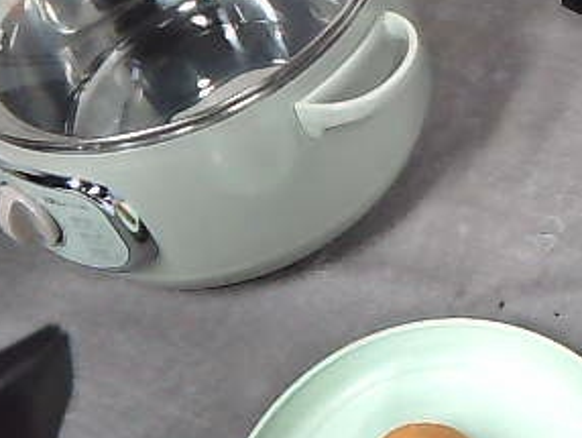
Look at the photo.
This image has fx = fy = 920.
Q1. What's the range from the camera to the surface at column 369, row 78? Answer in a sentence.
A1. The surface at column 369, row 78 sits about 45.2 centimeters away.

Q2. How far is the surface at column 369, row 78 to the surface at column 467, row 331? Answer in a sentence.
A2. That's roughly 13.3 centimeters.

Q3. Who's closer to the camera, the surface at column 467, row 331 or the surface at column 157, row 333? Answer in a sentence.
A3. The surface at column 467, row 331 is in front.

